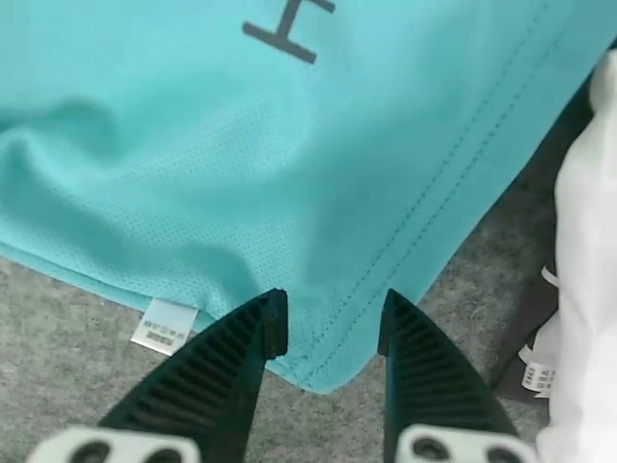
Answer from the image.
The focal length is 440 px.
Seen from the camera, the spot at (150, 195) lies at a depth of 13 centimeters.
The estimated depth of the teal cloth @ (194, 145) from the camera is 13 centimeters.
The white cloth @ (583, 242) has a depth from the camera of 11 centimeters.
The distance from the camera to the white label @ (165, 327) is 14 centimeters.
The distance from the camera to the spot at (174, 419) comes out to 8 centimeters.
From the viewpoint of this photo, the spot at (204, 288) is 14 centimeters away.
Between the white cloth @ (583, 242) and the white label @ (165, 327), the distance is 12 centimeters.
